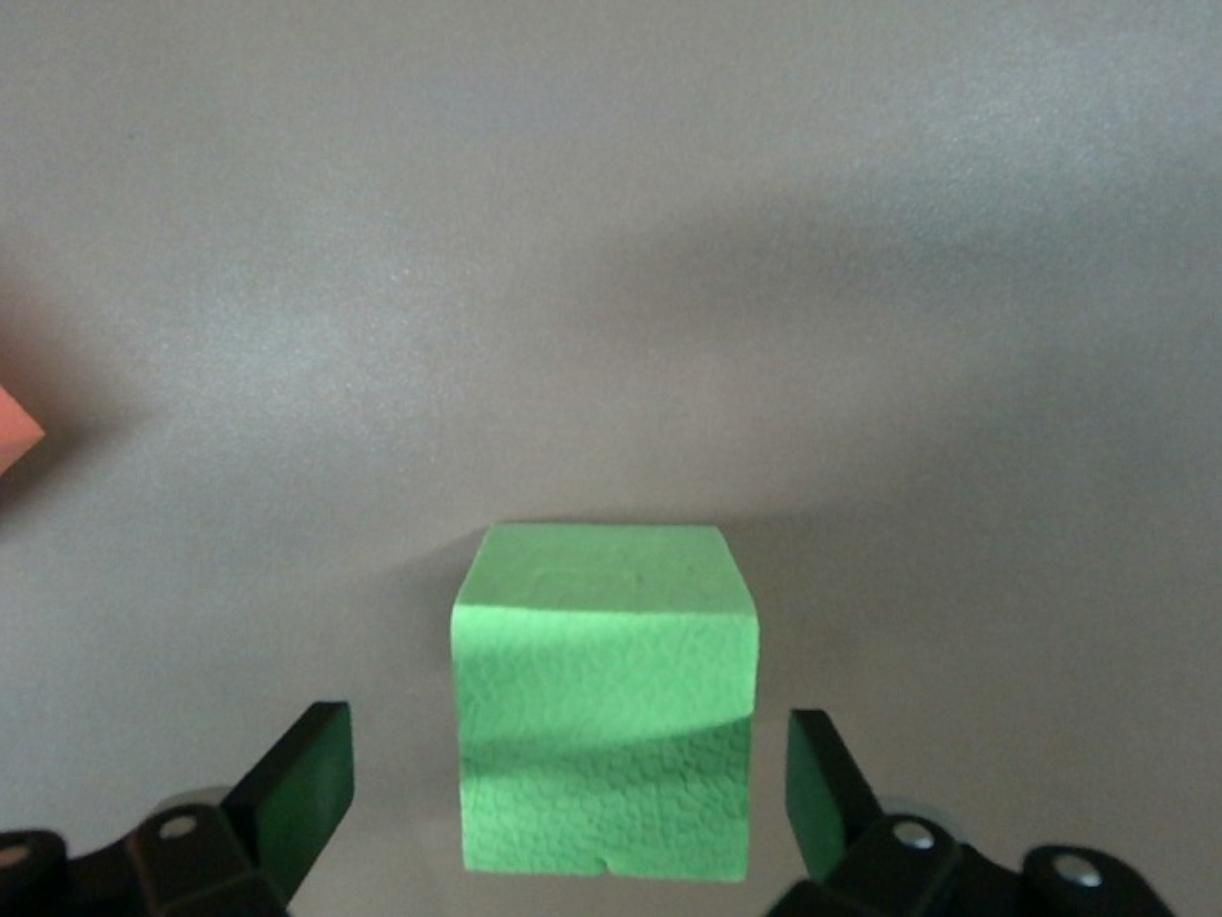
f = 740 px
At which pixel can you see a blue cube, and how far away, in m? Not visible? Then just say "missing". missing
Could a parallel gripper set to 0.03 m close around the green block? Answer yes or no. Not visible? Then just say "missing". no
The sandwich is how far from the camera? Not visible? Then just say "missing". missing
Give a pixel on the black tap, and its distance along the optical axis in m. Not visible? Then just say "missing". missing
